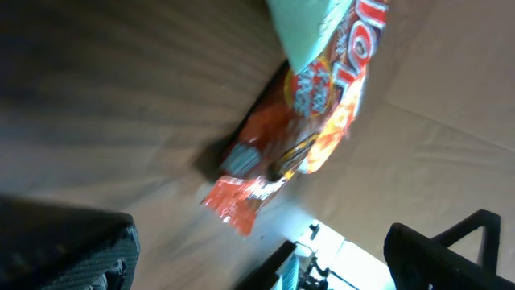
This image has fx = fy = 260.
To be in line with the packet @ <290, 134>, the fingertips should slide 1.6 cm to the right.
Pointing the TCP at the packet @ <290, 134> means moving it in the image up.
